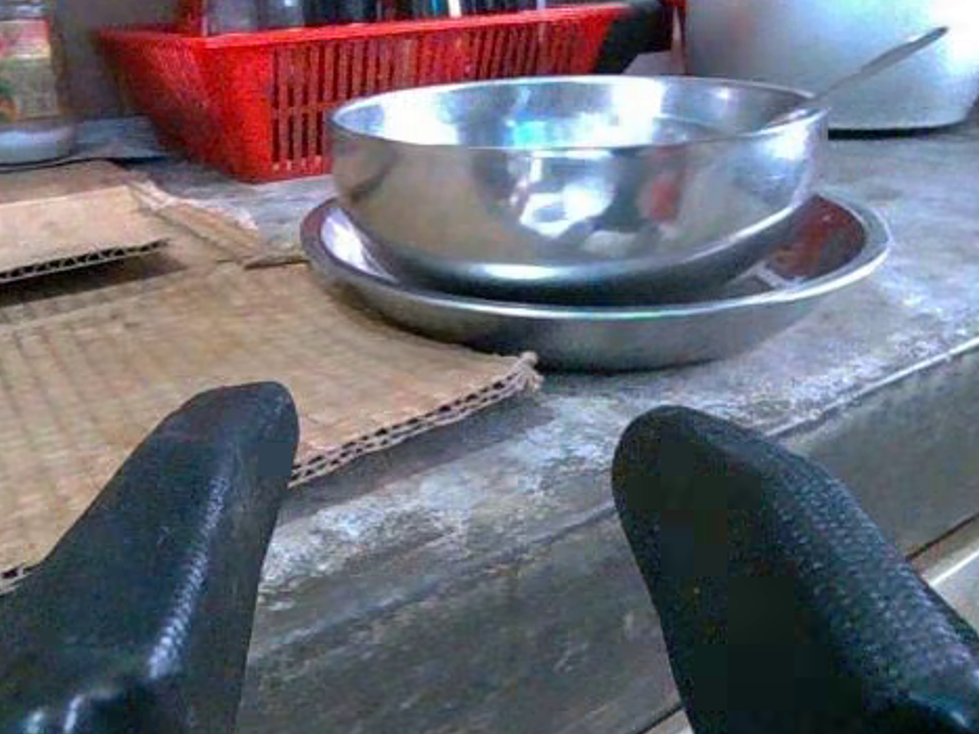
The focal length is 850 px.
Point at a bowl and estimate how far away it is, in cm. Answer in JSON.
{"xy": [594, 189], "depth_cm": 19.8}
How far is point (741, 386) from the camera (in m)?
0.22
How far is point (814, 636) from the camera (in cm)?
6.3
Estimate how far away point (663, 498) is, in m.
0.09
